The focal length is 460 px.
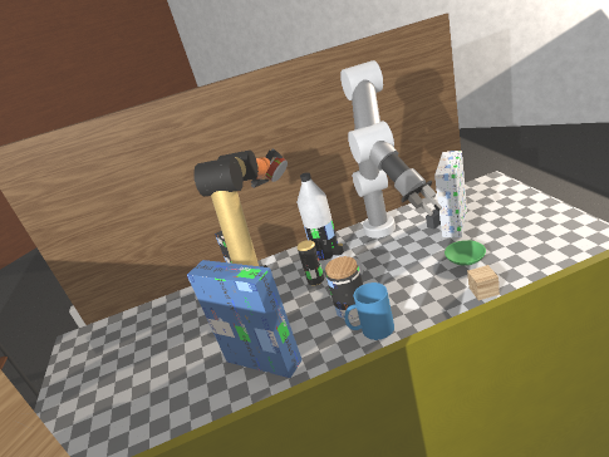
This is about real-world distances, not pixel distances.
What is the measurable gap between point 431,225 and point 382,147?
489mm

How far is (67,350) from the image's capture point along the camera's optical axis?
4.655 feet

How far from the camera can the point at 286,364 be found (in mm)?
1074

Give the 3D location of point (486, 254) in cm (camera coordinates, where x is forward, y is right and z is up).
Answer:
(130.1, 52.4, -7.3)

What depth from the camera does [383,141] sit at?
1101 millimetres

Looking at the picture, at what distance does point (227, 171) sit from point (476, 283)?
2.160 ft

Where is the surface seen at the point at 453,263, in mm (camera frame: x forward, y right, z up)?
(1275, 420, -96)

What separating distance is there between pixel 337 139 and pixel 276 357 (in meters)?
0.963

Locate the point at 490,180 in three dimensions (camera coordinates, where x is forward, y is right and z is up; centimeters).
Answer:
(166.9, 68.8, 18.0)

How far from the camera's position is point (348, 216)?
191.8cm

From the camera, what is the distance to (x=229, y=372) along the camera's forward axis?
1162 mm

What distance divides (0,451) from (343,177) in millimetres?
1586

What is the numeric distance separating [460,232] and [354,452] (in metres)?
0.742

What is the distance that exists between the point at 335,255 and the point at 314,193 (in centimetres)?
19.9

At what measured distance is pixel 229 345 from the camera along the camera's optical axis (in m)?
1.144

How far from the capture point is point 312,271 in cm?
135.3

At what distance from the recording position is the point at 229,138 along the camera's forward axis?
165.0cm

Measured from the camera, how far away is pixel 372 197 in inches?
57.76
